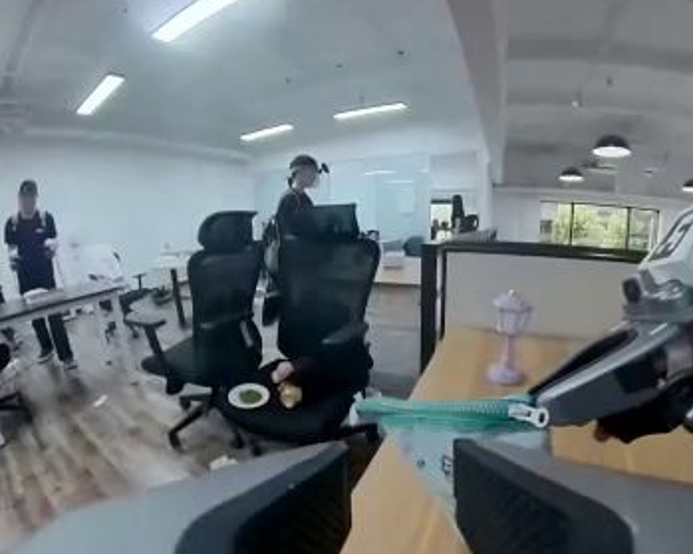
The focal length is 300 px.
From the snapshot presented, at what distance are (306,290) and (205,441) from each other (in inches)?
41.49

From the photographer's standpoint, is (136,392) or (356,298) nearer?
(356,298)

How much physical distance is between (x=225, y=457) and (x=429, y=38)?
5.158 metres

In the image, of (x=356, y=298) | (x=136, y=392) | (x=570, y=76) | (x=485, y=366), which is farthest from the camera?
(x=570, y=76)

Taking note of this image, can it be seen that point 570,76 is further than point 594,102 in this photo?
No

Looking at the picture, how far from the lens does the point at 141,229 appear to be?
5.005m

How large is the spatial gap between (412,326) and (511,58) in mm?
4218

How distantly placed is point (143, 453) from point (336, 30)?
193.28 inches

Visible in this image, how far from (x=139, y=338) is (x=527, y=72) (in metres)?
6.558

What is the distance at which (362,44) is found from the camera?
3.883 m

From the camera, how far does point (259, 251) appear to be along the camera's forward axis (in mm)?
1571

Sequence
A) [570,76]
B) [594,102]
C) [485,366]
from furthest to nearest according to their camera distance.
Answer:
[594,102], [570,76], [485,366]

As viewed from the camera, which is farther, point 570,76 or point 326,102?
point 326,102

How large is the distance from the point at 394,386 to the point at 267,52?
191.26 inches

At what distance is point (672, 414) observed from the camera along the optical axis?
0.121 metres

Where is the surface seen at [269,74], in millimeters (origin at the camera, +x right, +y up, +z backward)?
(-1399, 3402, -4642)

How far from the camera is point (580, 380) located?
0.453 feet

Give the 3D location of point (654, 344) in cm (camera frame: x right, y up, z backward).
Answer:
(17.3, -3.6, -11.3)

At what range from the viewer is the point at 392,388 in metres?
1.939

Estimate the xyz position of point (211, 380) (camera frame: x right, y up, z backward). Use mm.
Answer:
(-652, -476, -1356)

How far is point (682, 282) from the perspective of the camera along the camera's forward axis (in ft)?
0.384

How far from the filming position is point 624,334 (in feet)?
0.521

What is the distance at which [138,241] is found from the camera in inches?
195.18
